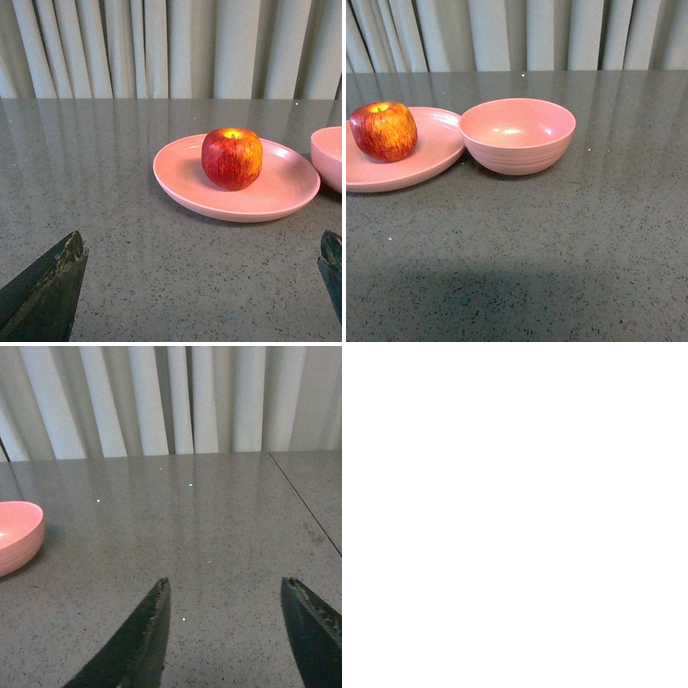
What's the depth of the spot at pixel (53, 634) in this frame?
=> 27.5 cm.
Please tell me the depth of the spot at pixel (16, 640) as seen from the camera.
=> The camera is 27.3 cm from the spot at pixel (16, 640).
Which is more close to camera, the spot at pixel (194, 623) or the spot at pixel (72, 498)?
=> The spot at pixel (194, 623) is the nearer one.
The spot at pixel (38, 394) — depth?
=> About 64.6 cm.
Which is closest to the camera between the spot at pixel (105, 495) and the spot at pixel (112, 410)?
=> That would be the spot at pixel (105, 495).
